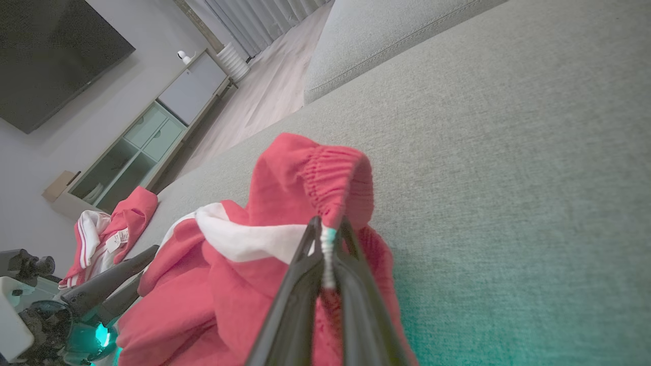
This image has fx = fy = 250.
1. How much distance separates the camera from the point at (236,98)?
about 2.6 metres
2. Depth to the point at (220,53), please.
about 2.8 metres
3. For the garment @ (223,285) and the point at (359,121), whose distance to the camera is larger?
the point at (359,121)
